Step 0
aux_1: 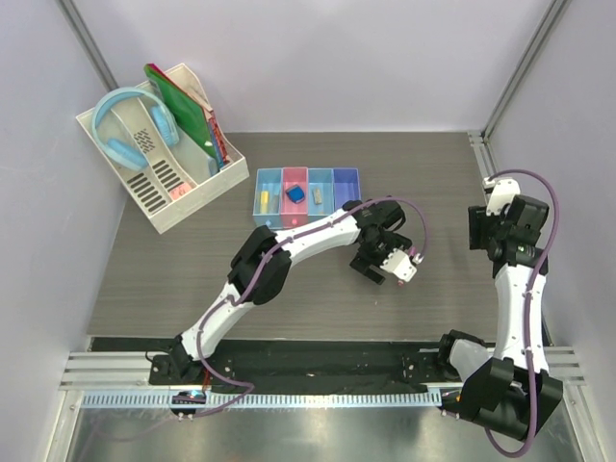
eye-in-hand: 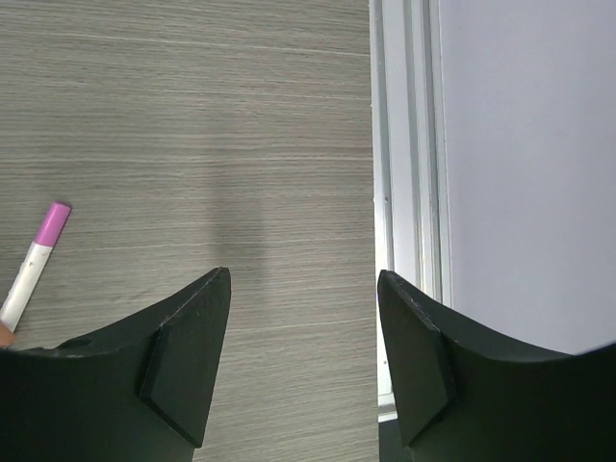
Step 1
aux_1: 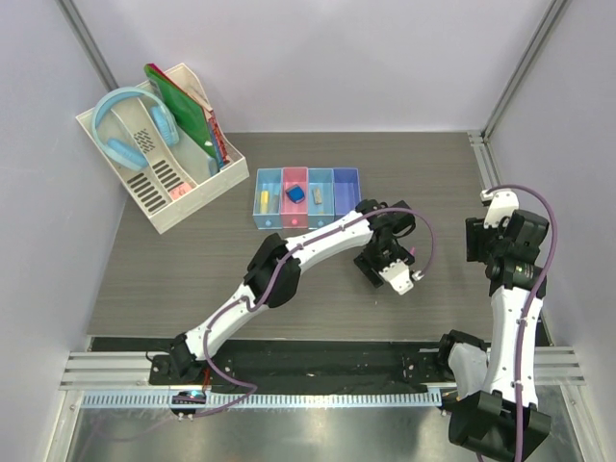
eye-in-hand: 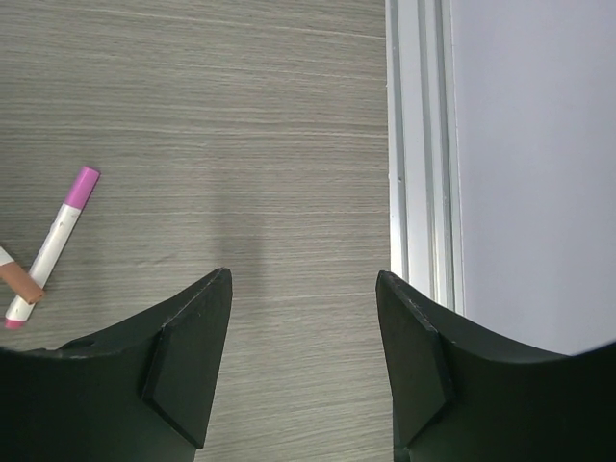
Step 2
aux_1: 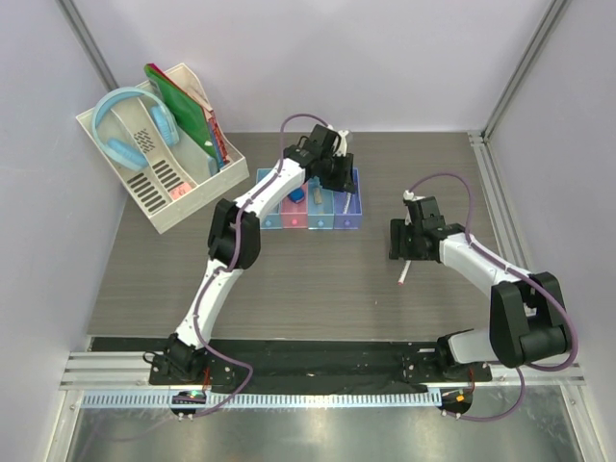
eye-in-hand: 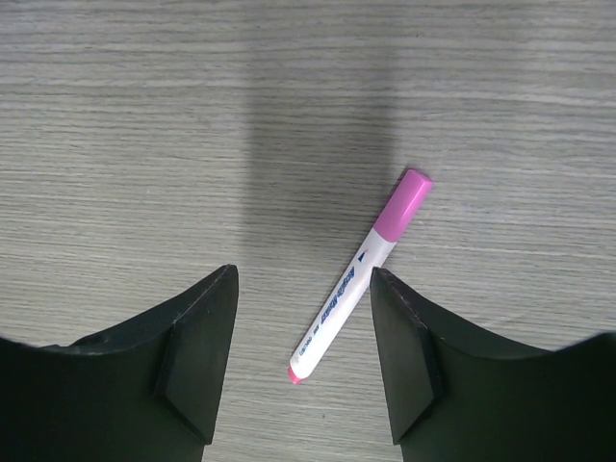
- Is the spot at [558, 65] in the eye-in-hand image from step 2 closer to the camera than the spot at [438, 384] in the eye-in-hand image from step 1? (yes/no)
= No
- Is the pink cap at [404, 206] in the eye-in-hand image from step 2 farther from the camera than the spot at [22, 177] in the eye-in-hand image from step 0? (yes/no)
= No
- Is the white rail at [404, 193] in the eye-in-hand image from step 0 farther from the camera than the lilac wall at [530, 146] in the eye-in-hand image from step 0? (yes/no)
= Yes
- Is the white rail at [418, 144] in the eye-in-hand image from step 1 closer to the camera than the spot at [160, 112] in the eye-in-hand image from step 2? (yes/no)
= No
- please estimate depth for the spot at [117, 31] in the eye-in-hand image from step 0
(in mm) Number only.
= 275
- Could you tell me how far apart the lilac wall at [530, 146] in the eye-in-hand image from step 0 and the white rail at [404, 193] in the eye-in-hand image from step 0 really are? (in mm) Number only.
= 108
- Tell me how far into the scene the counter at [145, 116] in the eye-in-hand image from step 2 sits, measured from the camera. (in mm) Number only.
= 166
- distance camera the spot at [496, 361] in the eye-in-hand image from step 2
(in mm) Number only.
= 50
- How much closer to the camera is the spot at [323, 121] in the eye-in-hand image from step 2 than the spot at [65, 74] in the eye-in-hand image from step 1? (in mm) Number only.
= 118
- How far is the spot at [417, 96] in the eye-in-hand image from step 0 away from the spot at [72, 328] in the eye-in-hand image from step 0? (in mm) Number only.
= 350
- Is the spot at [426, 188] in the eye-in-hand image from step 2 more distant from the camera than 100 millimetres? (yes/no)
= Yes
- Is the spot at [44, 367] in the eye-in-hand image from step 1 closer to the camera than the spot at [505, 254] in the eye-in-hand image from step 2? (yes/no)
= Yes
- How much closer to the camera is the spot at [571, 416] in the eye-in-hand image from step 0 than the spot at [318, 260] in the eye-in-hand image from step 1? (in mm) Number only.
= 274
